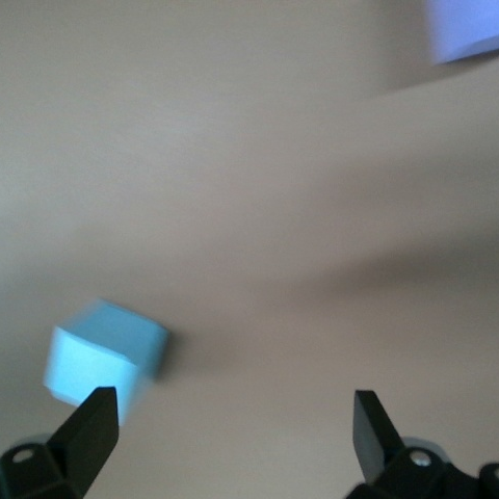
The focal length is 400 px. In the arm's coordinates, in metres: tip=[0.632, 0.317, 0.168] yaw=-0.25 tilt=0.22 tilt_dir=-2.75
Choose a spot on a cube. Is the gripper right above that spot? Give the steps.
Cube: pixel (101, 365)
Spot straight below the gripper: (286, 275)
Error right in the picture ≈ -0.133 m
Error up in the picture ≈ -0.057 m
Picture right, in the arm's axes = (cos(yaw), sin(yaw)) = (cos(-0.25), sin(-0.25)) = (0.969, -0.247)
Picture up, in the arm's axes = (-sin(yaw), cos(yaw)) = (0.247, 0.969)
Move = error right * picture right + error up * picture up = -0.133 * (0.969, -0.247) + (-0.057) * (0.247, 0.969) = (-0.143, -0.022) m
New position = tip + move = (0.632, 0.317) + (-0.143, -0.022) = (0.489, 0.295) m
Length of the move = sqrt((-0.143)^2 + (-0.022)^2) = 0.145 m
Lined up (within 0.02 m)? 0.145 >= 0.02, so no
